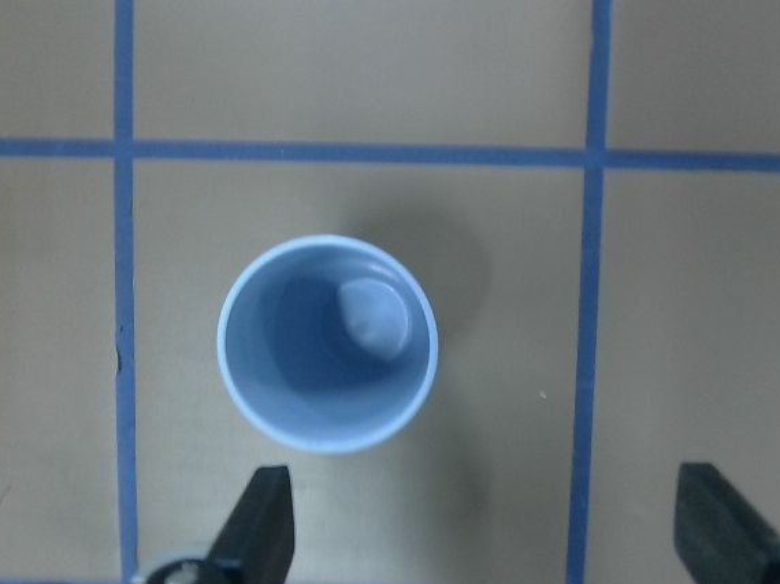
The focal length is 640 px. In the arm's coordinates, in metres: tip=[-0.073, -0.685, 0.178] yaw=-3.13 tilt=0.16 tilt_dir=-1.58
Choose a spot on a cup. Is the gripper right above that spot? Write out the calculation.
Cup: pixel (326, 341)
Where the gripper would land: (466, 385)
Gap right in the picture ≈ -0.072 m
Gap up in the picture ≈ 0.024 m
Picture right, in the arm's axes = (cos(yaw), sin(yaw)) = (cos(-3.13), sin(-3.13)) = (-1.000, -0.012)
Picture up, in the arm's axes = (-sin(yaw), cos(yaw)) = (0.012, -1.000)
Move = gap right × picture right + gap up × picture up = -0.072 × (-1.000, -0.012) + 0.024 × (0.012, -1.000) = (0.072, -0.023) m
New position = tip + move = (-0.073, -0.685) + (0.072, -0.023) = (-0.001, -0.708) m
Distance to move = √(0.072² + (-0.023)²) = 0.076 m
Lined up (within 0.02 m)? 0.076 ≥ 0.02, so no
